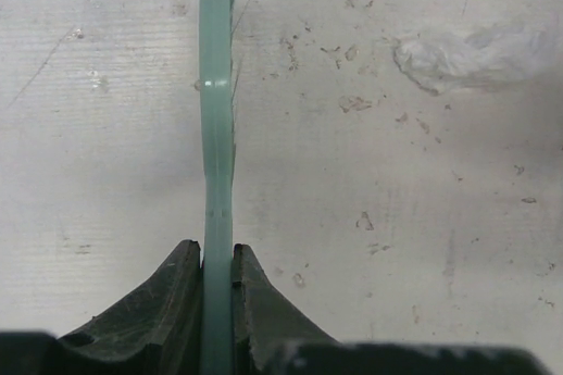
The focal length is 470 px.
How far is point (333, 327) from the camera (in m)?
0.33
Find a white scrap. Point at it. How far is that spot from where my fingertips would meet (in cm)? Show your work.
Where the fingertips would meet: at (218, 251), depth ≈ 14.9 cm
White scrap: at (471, 53), depth ≈ 31.0 cm
Ahead = object depth − fingertip depth = 31.0 − 14.9 = 16.1 cm
Right of the fingertips ≈ 16.2 cm
Down from the fingertips ≈ -11.3 cm
Distance = √(ahead² + right² + down²) = √(16.1² + 16.2² + (-11.3)²) = 25.5 cm
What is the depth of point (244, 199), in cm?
30.8
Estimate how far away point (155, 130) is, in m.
0.29
